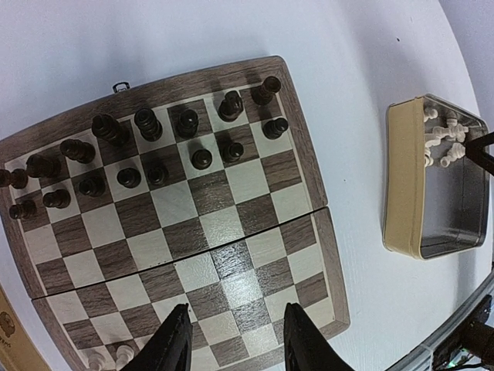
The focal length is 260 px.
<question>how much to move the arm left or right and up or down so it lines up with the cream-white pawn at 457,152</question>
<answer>313 mm to the right, then 1 mm up.</answer>
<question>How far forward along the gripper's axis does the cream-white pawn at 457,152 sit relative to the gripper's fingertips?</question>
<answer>218 mm.</answer>
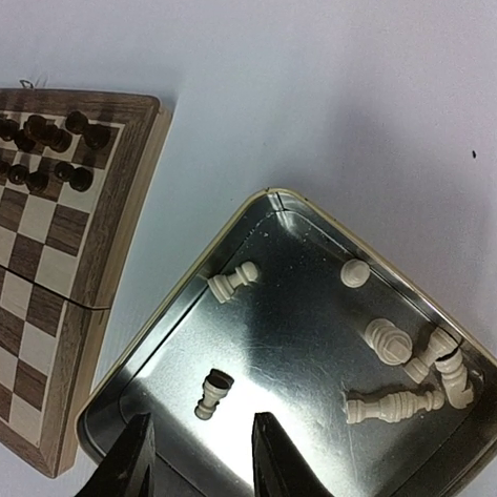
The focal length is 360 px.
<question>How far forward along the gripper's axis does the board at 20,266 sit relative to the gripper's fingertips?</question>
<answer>148 mm.</answer>
